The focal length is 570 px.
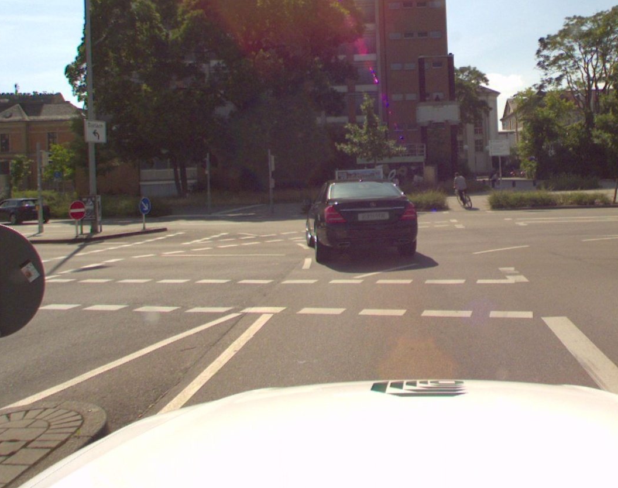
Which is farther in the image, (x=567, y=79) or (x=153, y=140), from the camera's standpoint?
(x=567, y=79)

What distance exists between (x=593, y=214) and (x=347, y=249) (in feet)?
47.7

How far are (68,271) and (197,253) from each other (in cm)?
282

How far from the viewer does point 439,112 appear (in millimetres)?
43570

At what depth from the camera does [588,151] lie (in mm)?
52706

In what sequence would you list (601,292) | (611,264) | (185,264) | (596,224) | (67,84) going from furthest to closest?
(67,84) > (596,224) > (185,264) > (611,264) > (601,292)

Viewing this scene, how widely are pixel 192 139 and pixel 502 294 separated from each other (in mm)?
36446

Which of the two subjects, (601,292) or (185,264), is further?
(185,264)

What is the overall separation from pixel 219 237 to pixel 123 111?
30675 millimetres

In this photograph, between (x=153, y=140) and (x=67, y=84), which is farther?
(x=67, y=84)

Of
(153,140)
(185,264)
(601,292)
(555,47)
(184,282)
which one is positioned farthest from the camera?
(555,47)

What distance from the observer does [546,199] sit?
25476 millimetres

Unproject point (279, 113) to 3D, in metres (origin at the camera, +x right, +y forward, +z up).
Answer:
(-1.96, 41.10, 9.32)

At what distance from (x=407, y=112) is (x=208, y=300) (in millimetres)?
60871

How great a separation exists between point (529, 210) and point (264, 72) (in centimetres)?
2173

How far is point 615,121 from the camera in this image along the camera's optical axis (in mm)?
24066

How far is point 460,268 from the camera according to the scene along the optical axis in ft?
28.2

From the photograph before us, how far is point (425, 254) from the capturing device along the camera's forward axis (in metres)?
10.8

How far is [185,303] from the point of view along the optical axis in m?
7.60

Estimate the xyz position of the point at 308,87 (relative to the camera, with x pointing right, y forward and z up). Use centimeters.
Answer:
(5, 4148, 1136)

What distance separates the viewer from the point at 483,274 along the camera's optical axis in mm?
8113

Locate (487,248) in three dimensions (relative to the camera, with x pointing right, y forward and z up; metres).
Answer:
(3.57, 10.99, -0.12)

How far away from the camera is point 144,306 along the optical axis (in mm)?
7612
